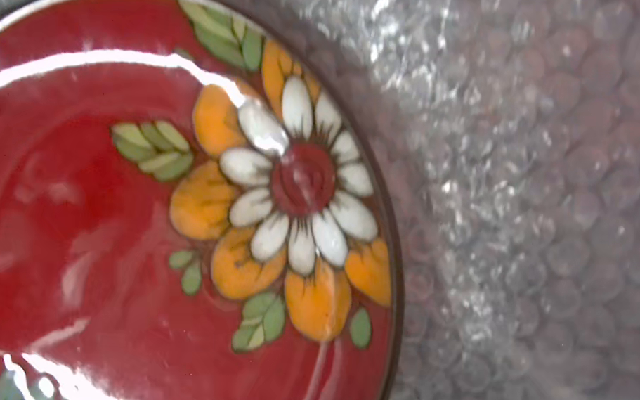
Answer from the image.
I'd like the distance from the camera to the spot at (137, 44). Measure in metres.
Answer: Roughly 0.138 metres.
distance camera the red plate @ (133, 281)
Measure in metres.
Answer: Roughly 0.140 metres.
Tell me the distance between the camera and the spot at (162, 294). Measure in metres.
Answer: Roughly 0.139 metres.
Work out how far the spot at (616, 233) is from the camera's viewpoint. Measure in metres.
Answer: Roughly 0.137 metres.
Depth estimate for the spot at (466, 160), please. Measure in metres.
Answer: Roughly 0.142 metres.
